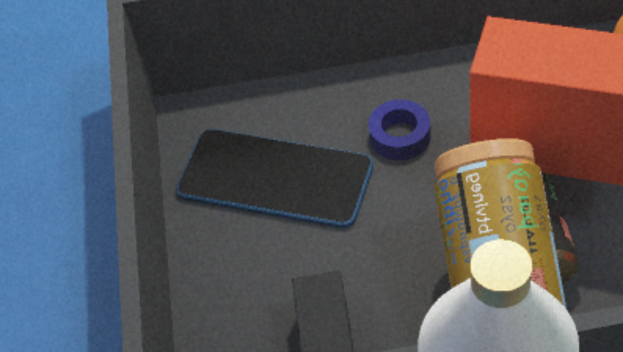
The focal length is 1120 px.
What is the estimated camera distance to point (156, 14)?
3.226 feet

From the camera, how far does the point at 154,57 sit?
102.1 centimetres

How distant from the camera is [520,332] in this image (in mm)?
554

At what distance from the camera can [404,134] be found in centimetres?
99.9

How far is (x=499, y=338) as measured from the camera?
554 millimetres

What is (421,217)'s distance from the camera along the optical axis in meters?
0.940

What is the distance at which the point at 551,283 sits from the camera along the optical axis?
77.9 centimetres
